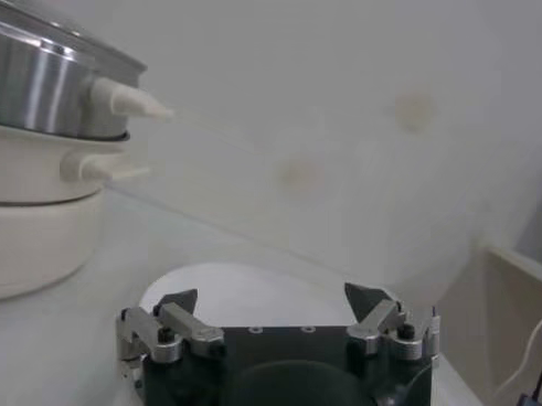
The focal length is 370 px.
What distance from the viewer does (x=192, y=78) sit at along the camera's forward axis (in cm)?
62.3

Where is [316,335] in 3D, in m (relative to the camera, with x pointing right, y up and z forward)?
(0.019, -0.058, 0.159)

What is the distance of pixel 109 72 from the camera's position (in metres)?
0.292

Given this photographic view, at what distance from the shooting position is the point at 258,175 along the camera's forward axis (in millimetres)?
664

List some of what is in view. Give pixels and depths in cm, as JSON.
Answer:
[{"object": "flat white plate", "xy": [254, 292], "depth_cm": 45.4}]

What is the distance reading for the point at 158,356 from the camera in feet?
0.458

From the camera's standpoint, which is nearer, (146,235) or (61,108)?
(61,108)

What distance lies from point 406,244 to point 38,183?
62.5 cm

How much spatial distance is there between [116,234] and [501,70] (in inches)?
26.90

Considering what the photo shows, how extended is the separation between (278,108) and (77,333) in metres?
0.474

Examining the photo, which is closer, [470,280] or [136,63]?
[136,63]

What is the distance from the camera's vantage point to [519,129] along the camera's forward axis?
66.8 cm

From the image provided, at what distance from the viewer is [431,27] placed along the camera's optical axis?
2.041 feet

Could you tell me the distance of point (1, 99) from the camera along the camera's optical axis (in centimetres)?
22.8

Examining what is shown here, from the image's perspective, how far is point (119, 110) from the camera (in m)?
0.280

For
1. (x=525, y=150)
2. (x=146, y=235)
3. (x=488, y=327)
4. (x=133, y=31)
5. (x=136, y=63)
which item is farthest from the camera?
(x=488, y=327)

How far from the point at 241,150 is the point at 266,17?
22.4 centimetres

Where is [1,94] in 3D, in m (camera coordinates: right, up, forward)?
(-0.172, 0.069, 0.227)
